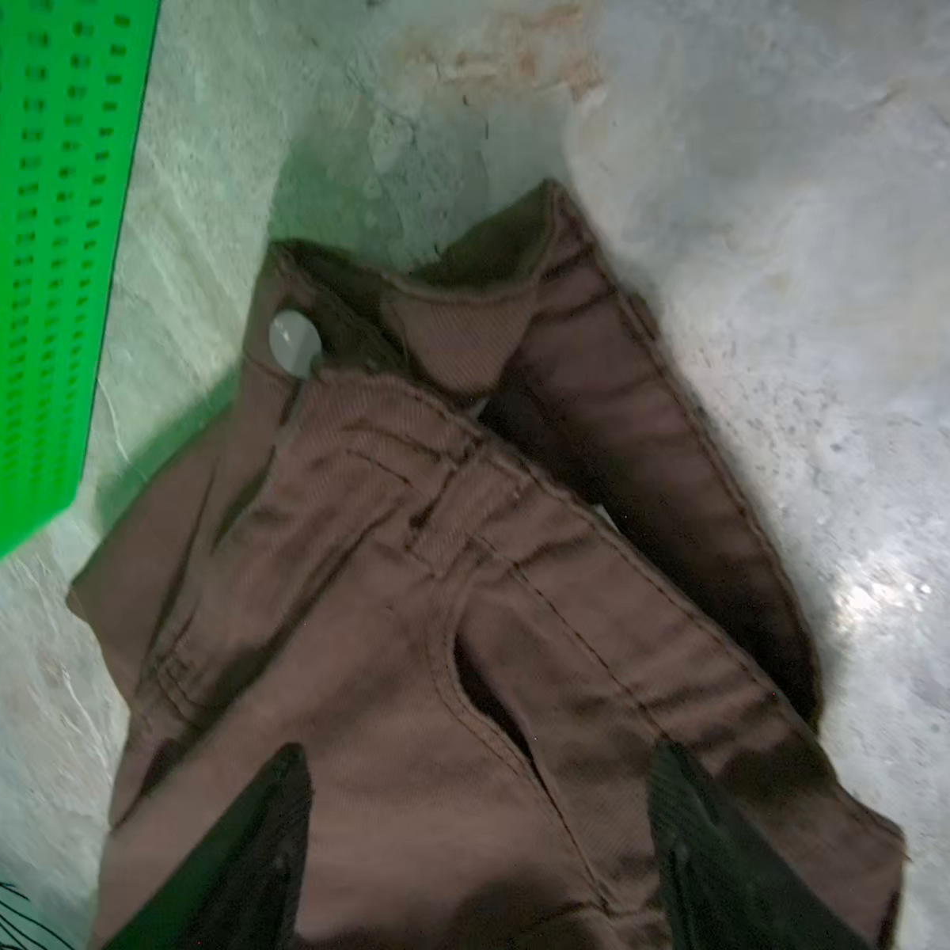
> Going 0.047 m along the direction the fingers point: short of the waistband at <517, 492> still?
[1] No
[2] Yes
2
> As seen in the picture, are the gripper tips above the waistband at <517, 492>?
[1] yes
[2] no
2
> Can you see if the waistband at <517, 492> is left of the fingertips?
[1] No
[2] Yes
1
